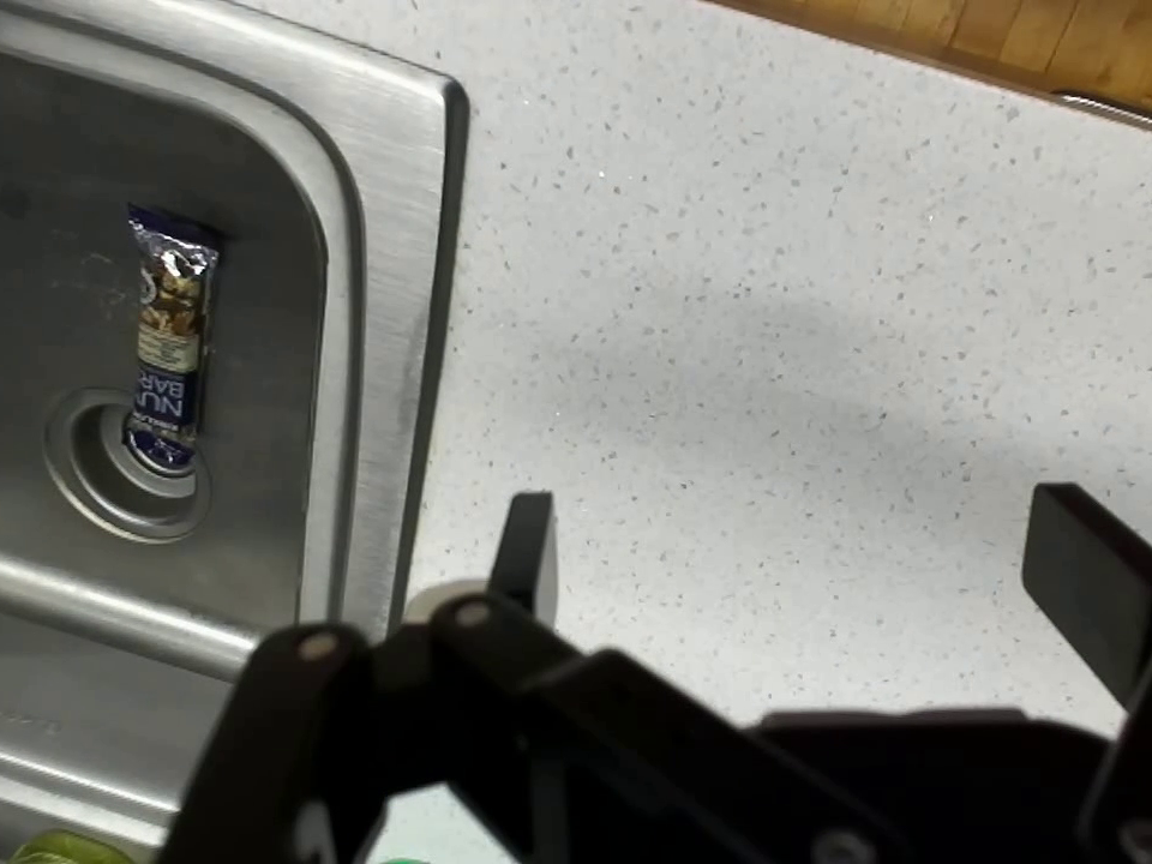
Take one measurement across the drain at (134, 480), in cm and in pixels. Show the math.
Real size ≈ 11.3 cm
Endpoints: (54, 408), (190, 530)
Apparent size = sqrt((190 - 54)^2 + (530 - 408)^2) = 183 px
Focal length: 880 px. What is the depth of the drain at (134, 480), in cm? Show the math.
Depth = focal length * real size / apparent size = 880 * 11.3 / 183 = 54.3 cm
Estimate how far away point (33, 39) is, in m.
0.31
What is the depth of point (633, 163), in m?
0.29
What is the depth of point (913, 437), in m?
0.33
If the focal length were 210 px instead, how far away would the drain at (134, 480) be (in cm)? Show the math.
Depth = focal length * real size / apparent size = 210 * 11.3 / 183 = 13.0 cm
